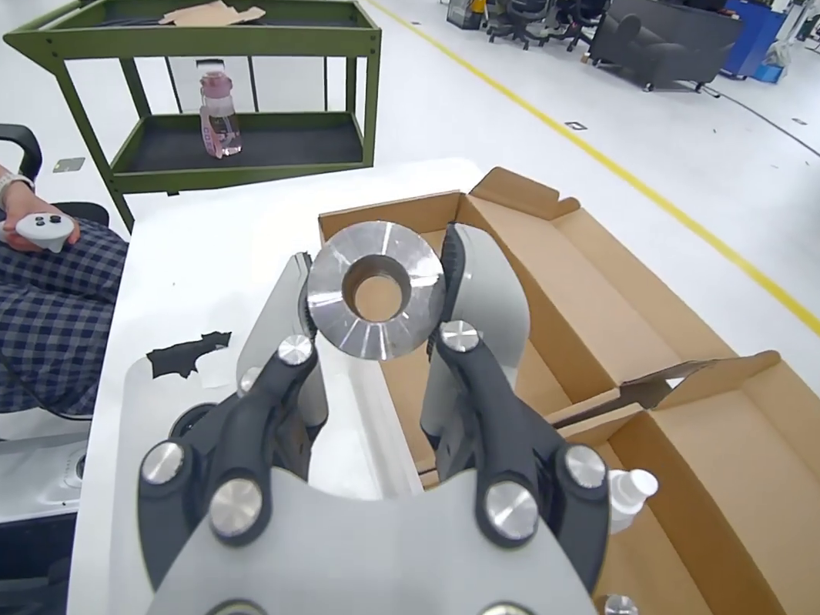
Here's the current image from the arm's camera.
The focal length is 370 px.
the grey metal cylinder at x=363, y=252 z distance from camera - 11.2 cm
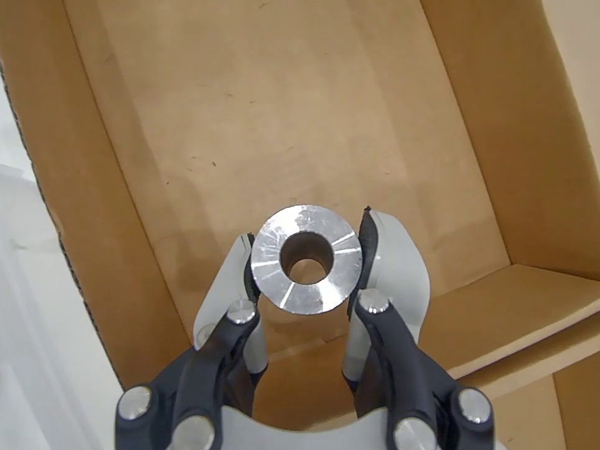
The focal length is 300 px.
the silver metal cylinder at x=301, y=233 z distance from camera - 11.0 cm
